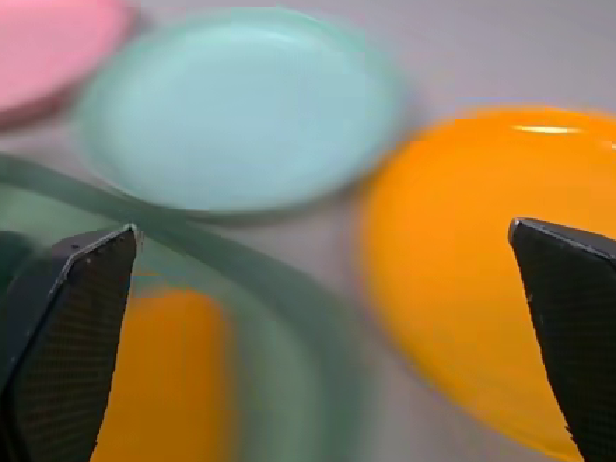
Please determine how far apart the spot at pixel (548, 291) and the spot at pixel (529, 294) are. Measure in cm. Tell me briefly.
Approximately 0.8 cm.
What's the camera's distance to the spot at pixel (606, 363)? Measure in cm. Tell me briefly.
Around 7.8 cm.
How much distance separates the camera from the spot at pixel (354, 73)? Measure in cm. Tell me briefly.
35.2 cm or so.
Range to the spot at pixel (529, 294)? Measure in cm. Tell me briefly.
Approximately 10.1 cm.
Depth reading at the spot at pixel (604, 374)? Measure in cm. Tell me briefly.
Looks like 7.9 cm.
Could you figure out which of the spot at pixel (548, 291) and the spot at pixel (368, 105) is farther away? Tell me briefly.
The spot at pixel (368, 105) lies farther out.
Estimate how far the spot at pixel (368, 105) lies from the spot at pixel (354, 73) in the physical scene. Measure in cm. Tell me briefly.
Roughly 3.6 cm.
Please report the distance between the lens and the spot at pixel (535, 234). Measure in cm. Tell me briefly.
Roughly 9.7 cm from the viewpoint.
